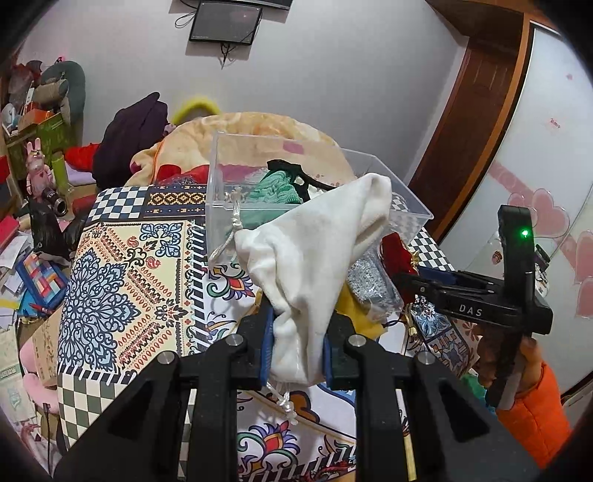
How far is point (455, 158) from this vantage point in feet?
5.515

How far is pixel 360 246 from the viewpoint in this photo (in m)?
0.113

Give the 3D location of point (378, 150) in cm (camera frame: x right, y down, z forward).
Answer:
(78.3, -85.8, 197.7)

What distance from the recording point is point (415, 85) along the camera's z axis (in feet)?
5.001

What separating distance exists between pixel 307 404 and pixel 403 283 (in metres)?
0.143

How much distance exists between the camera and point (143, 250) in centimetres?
19.8

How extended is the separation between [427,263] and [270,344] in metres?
0.302

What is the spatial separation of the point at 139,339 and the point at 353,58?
6.251 feet

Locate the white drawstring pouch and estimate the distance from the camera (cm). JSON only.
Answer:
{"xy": [315, 256], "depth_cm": 10.0}

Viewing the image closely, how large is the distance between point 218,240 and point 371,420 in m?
0.172

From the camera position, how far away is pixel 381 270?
193 millimetres

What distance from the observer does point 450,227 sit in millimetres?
1284

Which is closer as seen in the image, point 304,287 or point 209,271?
point 304,287

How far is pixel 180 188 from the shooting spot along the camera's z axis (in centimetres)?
28.2

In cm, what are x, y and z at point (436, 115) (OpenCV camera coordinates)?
(145.7, -129.4, 178.8)

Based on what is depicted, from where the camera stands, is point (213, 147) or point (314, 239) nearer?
point (314, 239)

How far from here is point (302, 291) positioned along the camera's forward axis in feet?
0.314

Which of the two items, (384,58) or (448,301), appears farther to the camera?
(384,58)
